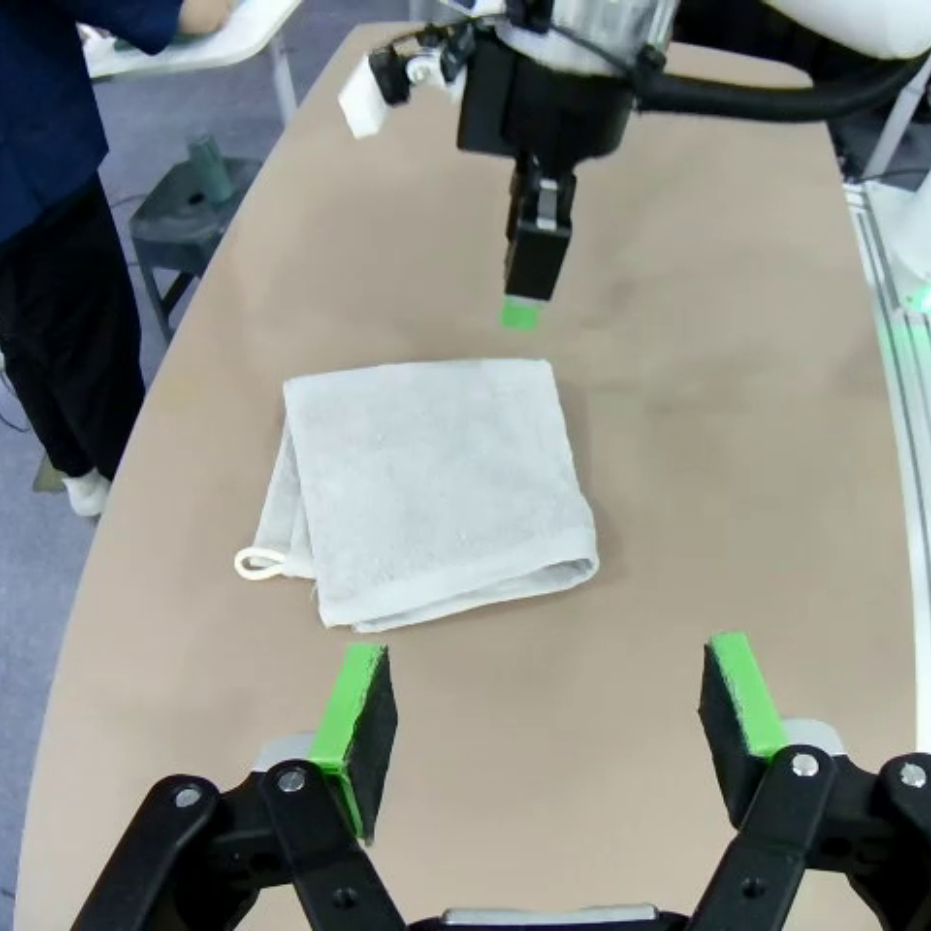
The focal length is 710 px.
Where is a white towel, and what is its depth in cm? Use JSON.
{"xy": [425, 495], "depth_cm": 47.0}
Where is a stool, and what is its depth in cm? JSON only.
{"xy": [175, 227], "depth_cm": 121.1}
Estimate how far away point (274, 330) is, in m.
0.54
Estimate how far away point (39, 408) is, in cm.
105.1
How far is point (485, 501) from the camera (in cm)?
47.4
